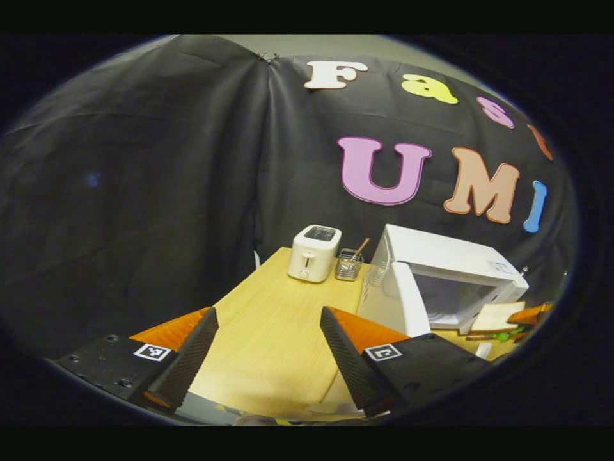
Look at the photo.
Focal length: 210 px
Tell me if point (307, 196) is nearer to the camera than 78 inches. Answer yes or no.
yes
What's the depth to the white toaster at pixel (314, 253)? Report lengths in inches.
about 23.4 inches
Camera-to-point (314, 210) range? Report lengths in inches.
about 31.3 inches
Which lies at the greater depth: point (318, 123) or the wooden table at pixel (271, 320)?
point (318, 123)
